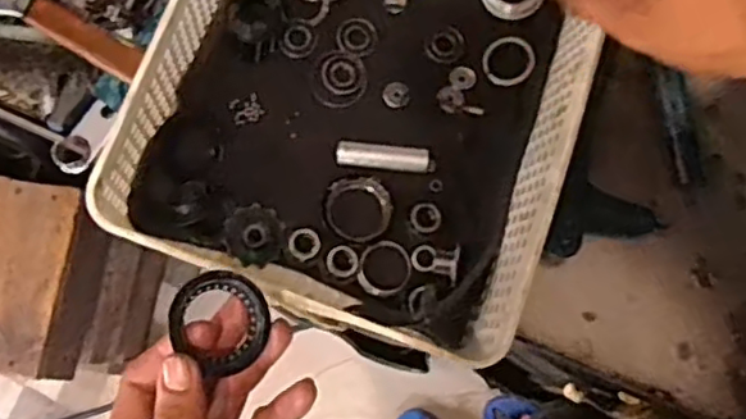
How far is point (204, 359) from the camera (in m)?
0.376
